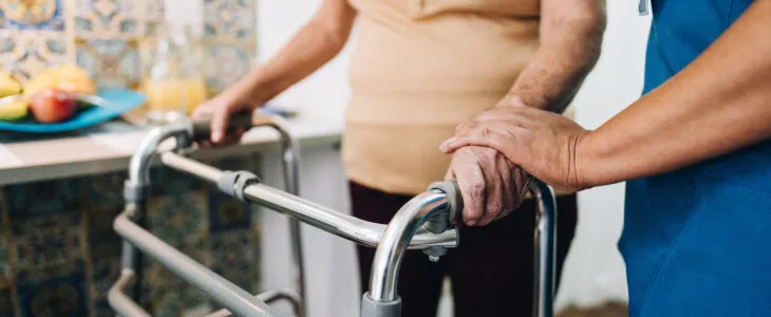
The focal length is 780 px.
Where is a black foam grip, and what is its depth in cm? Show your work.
Pixel: (231, 125)
Edges: (193, 132), (250, 118)
Apparent size = sqrt((250 - 193)^2 + (132 - 118)^2) = 59 px
Physical size: about 9.3 cm
Depth = focal length * physical size / apparent size = 780 * 9.3 / 59 = 122.9 cm
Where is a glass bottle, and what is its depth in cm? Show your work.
Pixel: (173, 75)
Edges: (169, 122), (177, 28)
Apparent size = sqrt((177 - 169)^2 + (122 - 28)^2) = 94 px
Physical size: about 21.7 cm
Depth = focal length * physical size / apparent size = 780 * 21.7 / 94 = 180.1 cm
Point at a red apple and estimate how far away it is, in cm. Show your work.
Pixel: (52, 106)
Edges: (30, 106), (76, 106)
Apparent size = 76 - 30 = 46 px
Physical size: about 8.4 cm
Depth = focal length * physical size / apparent size = 780 * 8.4 / 46 = 142.4 cm
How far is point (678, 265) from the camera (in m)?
0.843
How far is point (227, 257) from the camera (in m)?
1.989
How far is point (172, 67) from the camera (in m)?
1.819
